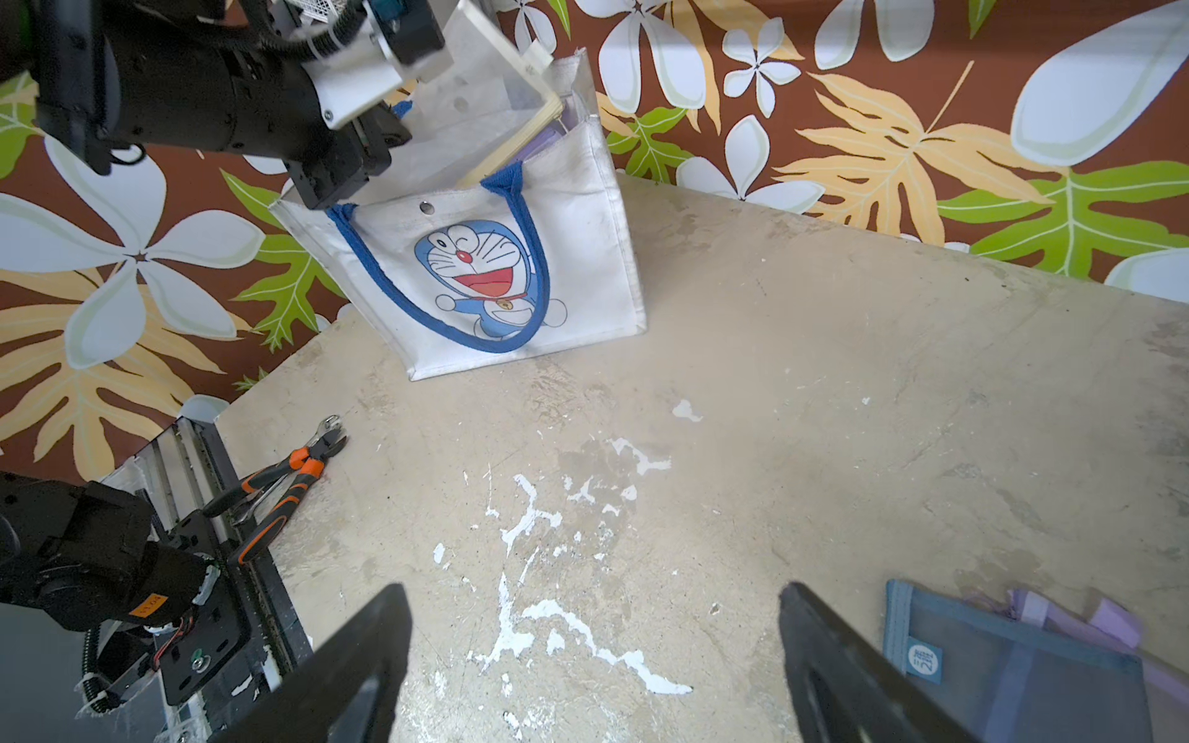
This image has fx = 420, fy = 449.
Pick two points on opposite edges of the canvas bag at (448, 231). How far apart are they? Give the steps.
Physical size ≈ 29.9 cm
Opposite edges: (320, 263), (619, 190)
Apparent size = √((619 − 320)² + (263 − 190)²) = 308 px
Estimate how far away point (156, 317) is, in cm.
55.9
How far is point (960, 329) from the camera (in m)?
0.41
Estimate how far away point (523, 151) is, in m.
0.37
